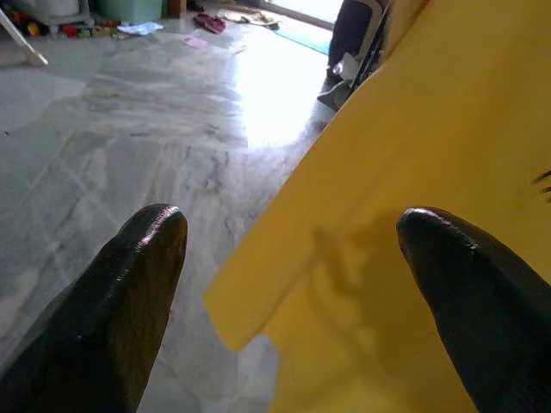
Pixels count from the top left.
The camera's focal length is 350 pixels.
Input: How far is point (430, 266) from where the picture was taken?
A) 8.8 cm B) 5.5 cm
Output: A
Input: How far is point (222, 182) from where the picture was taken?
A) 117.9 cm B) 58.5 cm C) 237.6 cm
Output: A
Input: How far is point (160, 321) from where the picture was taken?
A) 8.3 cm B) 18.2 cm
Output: A
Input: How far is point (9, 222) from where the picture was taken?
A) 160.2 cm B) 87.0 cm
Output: B
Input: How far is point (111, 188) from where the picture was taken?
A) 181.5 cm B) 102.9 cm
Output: B
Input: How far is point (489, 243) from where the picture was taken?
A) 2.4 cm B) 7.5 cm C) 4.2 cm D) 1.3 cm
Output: B
